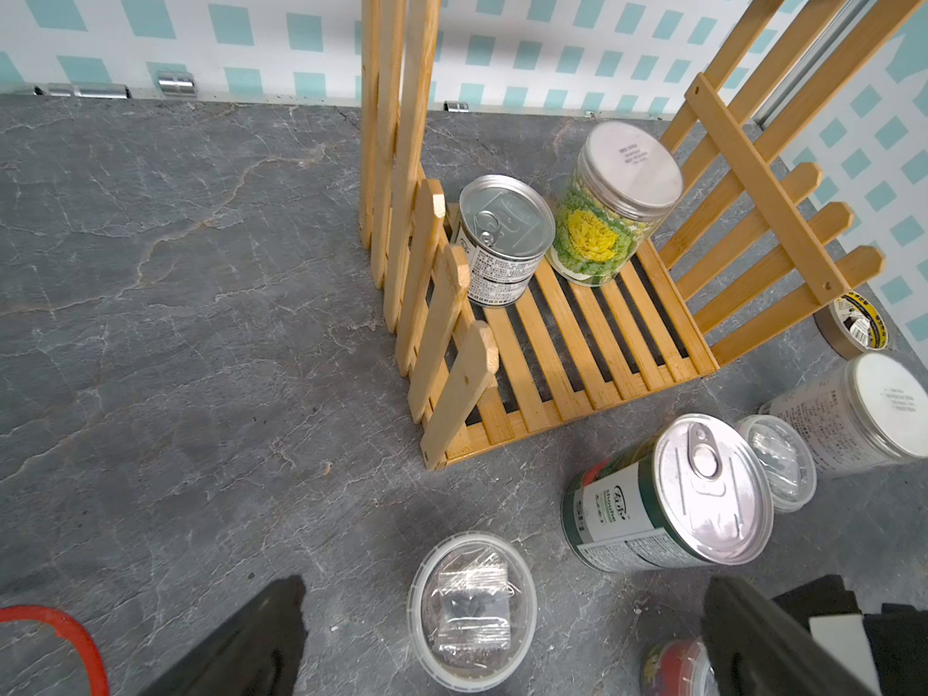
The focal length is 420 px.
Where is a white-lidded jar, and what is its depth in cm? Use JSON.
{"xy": [865, 416], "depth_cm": 32.4}
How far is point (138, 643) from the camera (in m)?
0.22
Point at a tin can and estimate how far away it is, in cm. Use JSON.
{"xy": [672, 505], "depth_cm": 21.6}
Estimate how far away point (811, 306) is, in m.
0.32
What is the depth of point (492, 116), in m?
0.49
